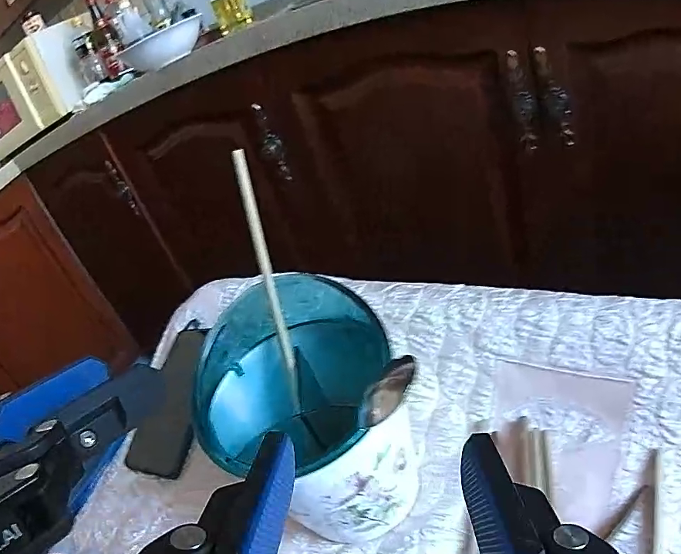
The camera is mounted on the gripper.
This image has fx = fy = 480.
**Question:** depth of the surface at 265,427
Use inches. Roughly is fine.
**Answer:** 11 in

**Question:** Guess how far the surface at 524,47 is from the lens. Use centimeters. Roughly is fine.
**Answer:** 53 cm

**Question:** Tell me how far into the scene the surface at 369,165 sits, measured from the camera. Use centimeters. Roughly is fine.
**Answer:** 73 cm

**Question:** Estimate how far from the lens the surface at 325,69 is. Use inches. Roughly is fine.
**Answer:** 25 in

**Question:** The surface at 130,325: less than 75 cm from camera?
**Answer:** Nope

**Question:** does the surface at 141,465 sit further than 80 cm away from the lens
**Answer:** Nope

